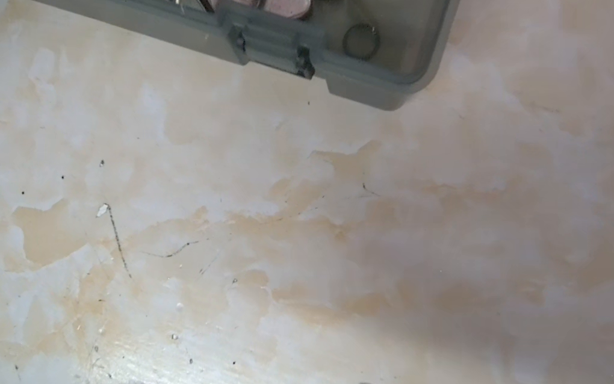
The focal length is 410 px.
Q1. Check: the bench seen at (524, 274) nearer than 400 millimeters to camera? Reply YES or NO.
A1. YES.

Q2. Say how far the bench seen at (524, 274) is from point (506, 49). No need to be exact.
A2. ~85 millimeters.

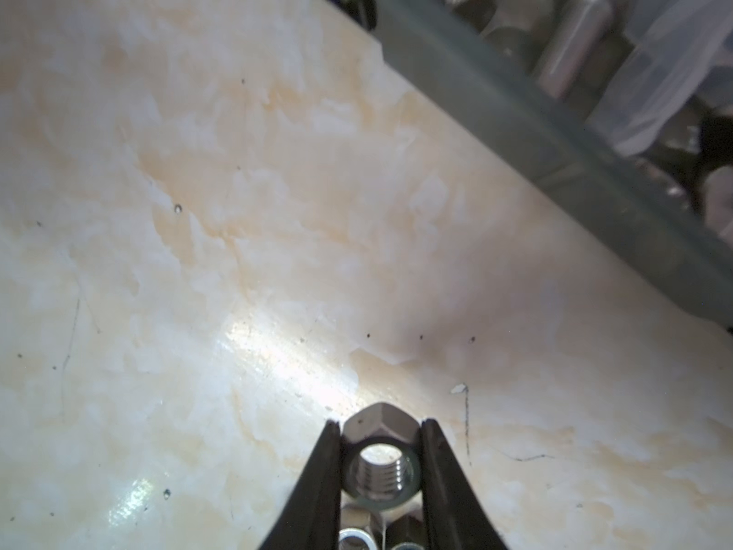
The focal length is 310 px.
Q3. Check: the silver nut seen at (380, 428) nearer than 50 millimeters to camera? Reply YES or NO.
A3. NO.

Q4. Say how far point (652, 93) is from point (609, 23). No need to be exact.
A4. ~43 millimeters.

